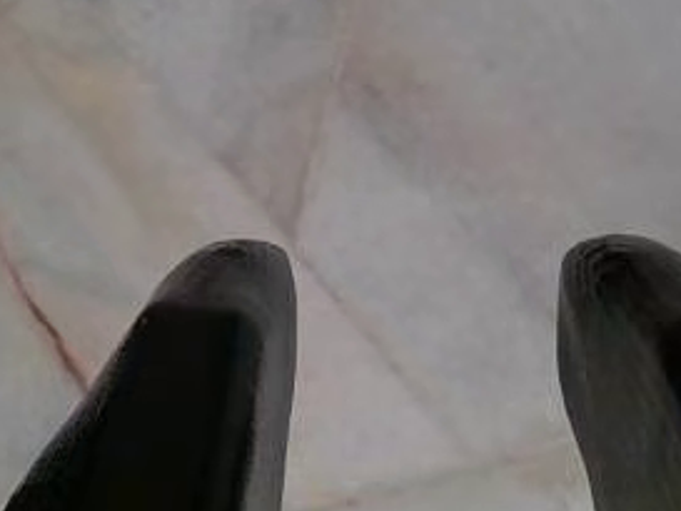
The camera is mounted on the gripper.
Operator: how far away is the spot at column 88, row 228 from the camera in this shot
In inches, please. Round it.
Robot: approx. 29 in
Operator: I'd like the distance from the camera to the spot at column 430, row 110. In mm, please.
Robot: approx. 644 mm
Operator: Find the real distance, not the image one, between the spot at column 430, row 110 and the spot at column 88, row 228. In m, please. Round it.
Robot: approx. 0.26 m
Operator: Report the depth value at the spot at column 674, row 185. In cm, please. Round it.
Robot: approx. 61 cm
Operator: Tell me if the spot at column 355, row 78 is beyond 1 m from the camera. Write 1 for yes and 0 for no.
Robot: 0
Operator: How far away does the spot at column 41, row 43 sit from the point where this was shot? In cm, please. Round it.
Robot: approx. 73 cm
